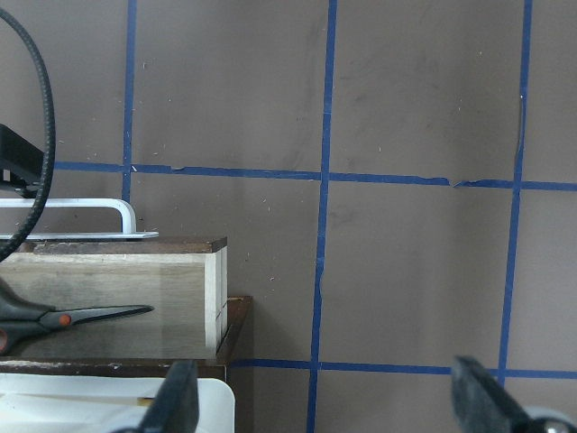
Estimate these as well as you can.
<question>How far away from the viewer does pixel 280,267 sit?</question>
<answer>0.524 m</answer>
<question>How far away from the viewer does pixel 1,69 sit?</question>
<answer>0.509 m</answer>
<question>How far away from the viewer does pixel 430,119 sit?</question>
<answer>0.513 m</answer>
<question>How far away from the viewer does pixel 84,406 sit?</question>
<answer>0.309 m</answer>
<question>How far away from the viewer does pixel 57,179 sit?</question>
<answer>0.517 m</answer>
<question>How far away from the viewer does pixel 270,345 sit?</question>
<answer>0.530 m</answer>
